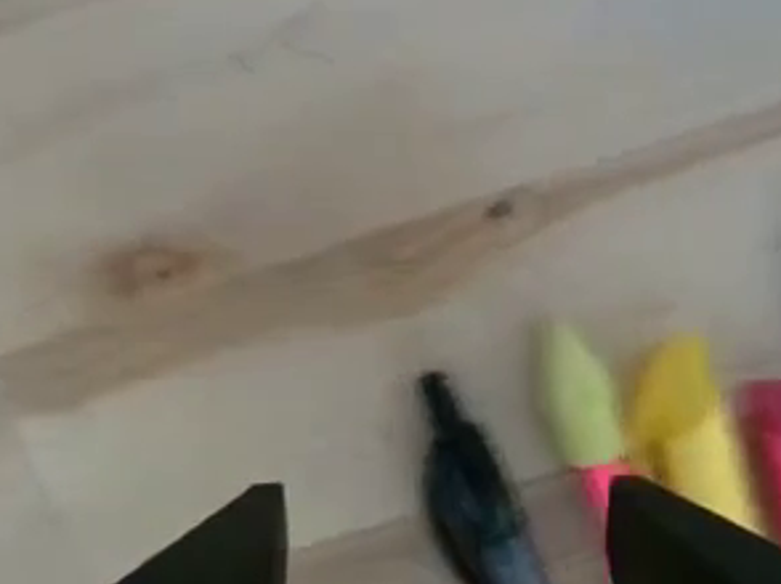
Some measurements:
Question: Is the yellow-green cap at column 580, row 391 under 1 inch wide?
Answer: yes

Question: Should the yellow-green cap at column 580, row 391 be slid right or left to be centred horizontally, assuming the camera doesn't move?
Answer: left

